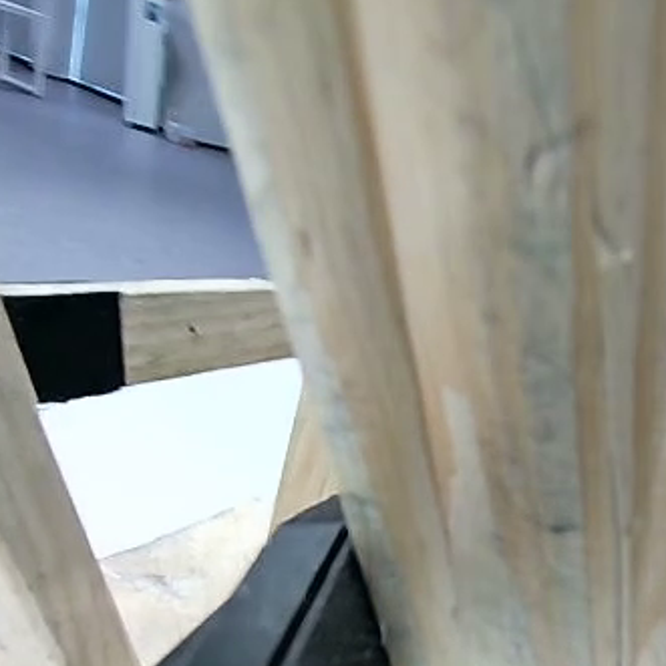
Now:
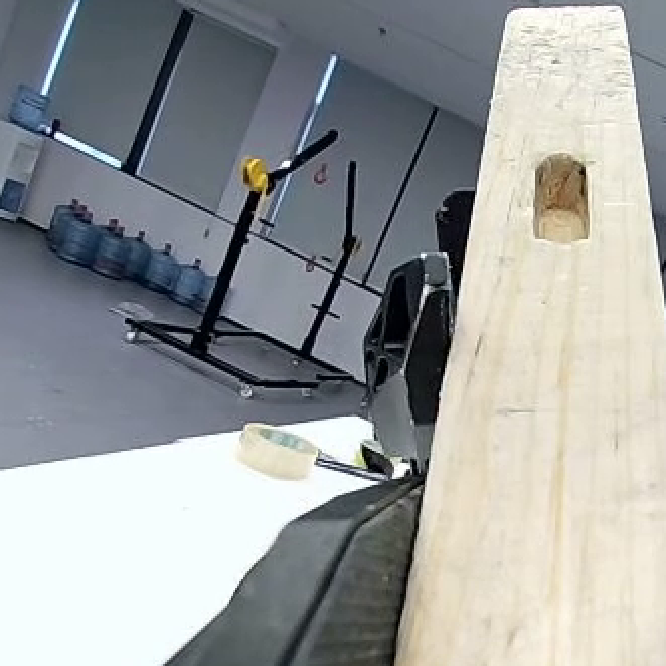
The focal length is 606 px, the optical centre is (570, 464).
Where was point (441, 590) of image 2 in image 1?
moved
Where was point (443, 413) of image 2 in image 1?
moved
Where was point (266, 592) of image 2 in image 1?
on the gripper
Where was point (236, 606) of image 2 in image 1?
on the gripper
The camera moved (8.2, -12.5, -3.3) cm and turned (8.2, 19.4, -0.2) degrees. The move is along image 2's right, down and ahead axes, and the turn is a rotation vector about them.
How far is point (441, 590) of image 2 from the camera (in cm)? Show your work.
In image 1: it moved, so can't triangulate
Estimated depth: about 8.1 cm
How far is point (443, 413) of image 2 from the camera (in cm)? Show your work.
In image 1: it moved, so can't triangulate
Estimated depth: about 9.9 cm
